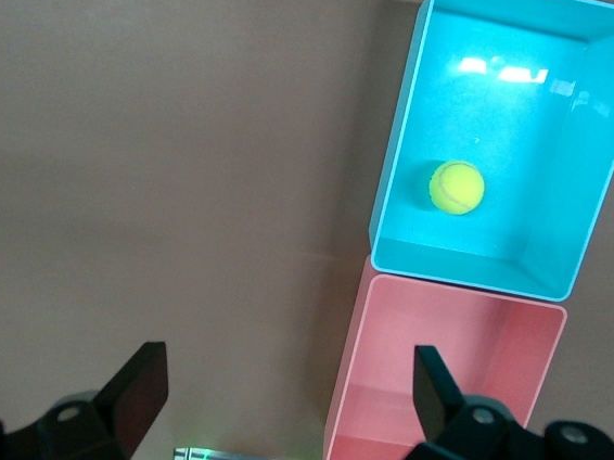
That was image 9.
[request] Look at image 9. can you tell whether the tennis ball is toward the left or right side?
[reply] right
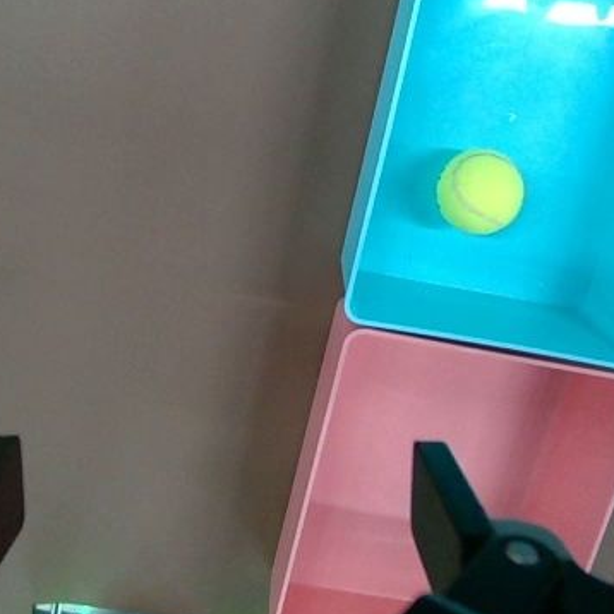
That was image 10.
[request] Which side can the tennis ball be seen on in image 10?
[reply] right
